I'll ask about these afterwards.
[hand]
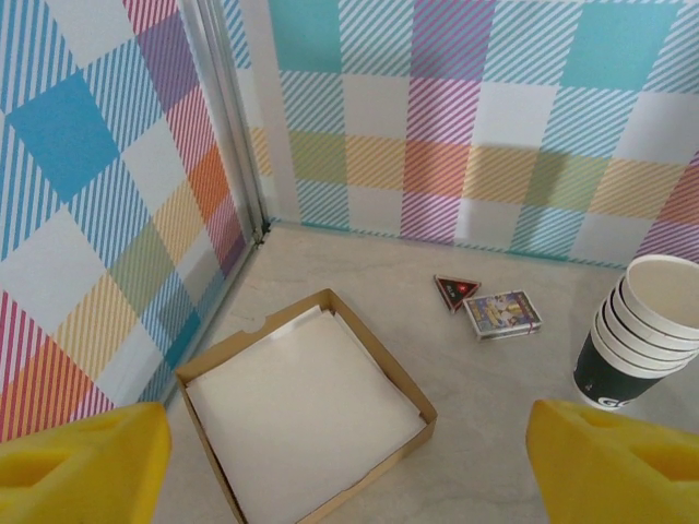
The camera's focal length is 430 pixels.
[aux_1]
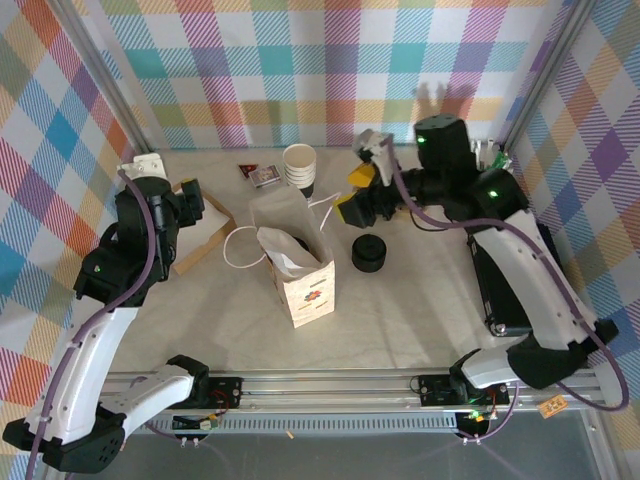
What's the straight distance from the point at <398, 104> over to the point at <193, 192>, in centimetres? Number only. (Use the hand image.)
30.3
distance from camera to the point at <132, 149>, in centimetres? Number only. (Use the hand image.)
46.4
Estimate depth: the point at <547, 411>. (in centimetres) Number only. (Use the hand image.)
8.5
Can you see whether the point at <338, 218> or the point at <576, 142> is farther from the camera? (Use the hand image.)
point at <338, 218>
